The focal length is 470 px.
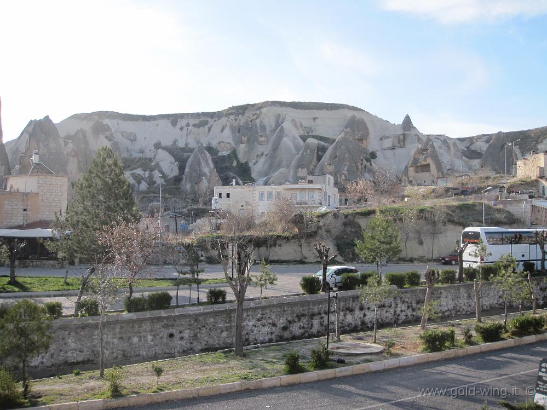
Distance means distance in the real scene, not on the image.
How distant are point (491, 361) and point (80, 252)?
19344 millimetres

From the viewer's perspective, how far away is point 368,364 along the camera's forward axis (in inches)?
503

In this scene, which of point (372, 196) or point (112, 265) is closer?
point (112, 265)

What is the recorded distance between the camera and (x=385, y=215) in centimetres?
3997

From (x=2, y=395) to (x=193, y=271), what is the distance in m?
11.2

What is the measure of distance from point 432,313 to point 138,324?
10816mm

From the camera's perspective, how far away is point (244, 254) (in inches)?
636

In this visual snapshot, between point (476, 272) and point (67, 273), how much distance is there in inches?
842

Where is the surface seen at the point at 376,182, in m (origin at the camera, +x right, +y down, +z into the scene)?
(16.25, -3.52, 73.26)

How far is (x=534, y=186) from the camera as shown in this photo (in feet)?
174

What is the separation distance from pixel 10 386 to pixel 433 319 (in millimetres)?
17667

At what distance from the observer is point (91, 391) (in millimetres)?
10935

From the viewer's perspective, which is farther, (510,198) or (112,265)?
(510,198)

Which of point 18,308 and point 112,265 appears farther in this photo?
point 112,265

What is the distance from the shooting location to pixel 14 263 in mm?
22102

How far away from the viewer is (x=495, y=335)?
15.3 meters

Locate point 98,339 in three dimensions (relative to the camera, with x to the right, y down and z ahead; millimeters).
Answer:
(-5726, 4386, 15246)

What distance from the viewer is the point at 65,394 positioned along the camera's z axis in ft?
35.0

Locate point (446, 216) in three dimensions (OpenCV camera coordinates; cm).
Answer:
(1522, 101, 4104)

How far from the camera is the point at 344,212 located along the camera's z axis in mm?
41972

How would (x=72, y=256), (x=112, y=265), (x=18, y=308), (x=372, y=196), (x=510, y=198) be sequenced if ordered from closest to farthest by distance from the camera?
(x=18, y=308)
(x=112, y=265)
(x=72, y=256)
(x=510, y=198)
(x=372, y=196)

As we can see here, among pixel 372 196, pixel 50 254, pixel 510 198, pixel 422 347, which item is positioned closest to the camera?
pixel 422 347

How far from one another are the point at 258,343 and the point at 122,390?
7776 mm
